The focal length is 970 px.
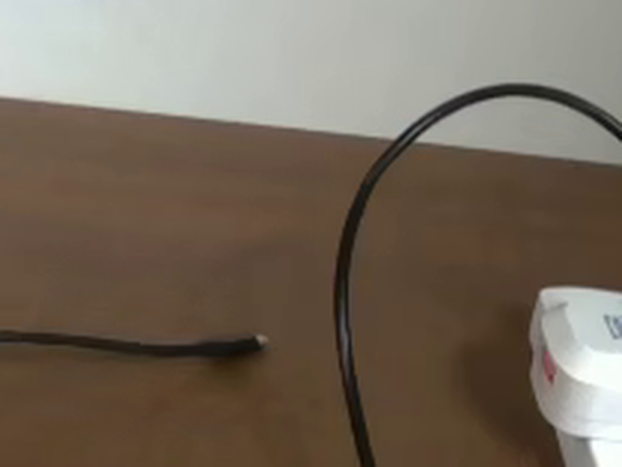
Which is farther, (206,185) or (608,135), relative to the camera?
(608,135)

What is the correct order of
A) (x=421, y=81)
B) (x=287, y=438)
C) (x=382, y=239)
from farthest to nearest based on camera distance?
(x=421, y=81)
(x=382, y=239)
(x=287, y=438)

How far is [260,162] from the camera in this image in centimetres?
57.4

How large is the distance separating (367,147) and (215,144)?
0.315 ft

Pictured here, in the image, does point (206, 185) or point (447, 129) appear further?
point (447, 129)

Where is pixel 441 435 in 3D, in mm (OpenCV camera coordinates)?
(50, 78, 381)

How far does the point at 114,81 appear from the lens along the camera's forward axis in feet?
2.001

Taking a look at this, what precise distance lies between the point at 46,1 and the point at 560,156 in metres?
0.340

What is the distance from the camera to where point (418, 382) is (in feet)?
1.344

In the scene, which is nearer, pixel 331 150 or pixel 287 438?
pixel 287 438

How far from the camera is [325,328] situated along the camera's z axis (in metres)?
0.433

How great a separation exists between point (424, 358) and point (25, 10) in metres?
0.339

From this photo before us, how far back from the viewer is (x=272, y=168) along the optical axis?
1.876 feet

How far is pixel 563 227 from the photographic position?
55.0cm

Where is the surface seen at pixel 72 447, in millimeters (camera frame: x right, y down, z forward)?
(-87, 78, 348)

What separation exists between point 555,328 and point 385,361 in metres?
0.086

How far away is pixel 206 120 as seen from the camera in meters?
0.618

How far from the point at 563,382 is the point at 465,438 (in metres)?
0.052

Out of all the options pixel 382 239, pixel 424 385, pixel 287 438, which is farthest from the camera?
pixel 382 239

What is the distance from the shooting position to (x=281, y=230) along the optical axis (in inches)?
20.00

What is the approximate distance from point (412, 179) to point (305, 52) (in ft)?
0.344

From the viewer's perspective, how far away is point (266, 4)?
0.584 metres

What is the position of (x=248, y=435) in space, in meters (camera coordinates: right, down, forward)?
(-0.024, 0.076, 0.365)
